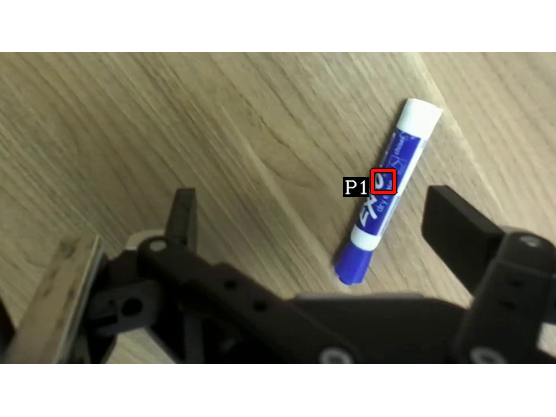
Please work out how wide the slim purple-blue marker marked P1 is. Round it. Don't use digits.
two centimetres

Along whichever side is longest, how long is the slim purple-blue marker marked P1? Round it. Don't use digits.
thirteen centimetres

